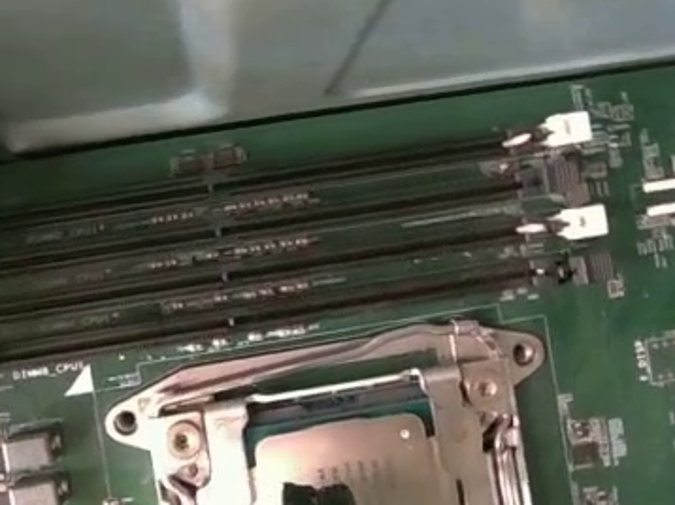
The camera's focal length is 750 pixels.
> depth check: the surface at x=502, y=36 vs the surface at x=568, y=61, which is farther
Reply in plain English.
In this photo, of the surface at x=502, y=36 and the surface at x=568, y=61, the more distant one is the surface at x=568, y=61.
> does the camera sit more than 0.41 m from the surface at x=44, y=351
True or false?
False.
> Depth reading at the surface at x=247, y=328? No need to be exact. Reply in plain English.
Seen from the camera, the surface at x=247, y=328 lies at a depth of 0.17 m.
> Checking: how far is the surface at x=455, y=319 from my camera right now? No need to be exact. Reply in plain English.
The distance between the lens and the surface at x=455, y=319 is 0.18 m.
